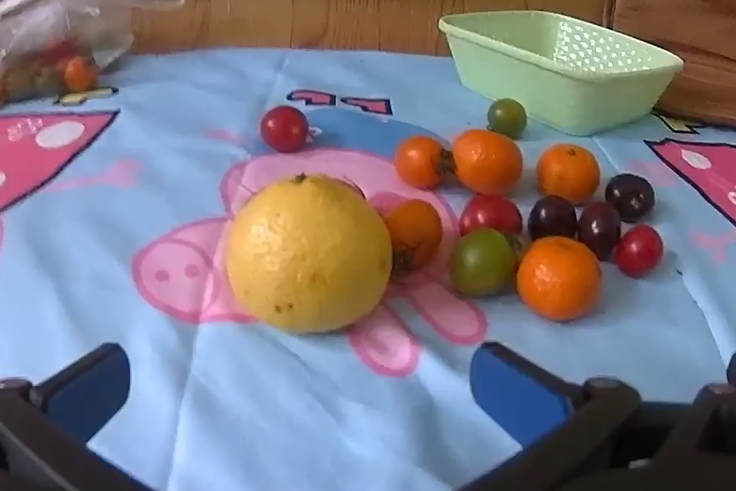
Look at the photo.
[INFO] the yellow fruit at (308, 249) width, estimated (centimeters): 6.3
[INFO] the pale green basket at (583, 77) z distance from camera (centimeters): 31.5
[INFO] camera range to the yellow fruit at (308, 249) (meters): 0.192
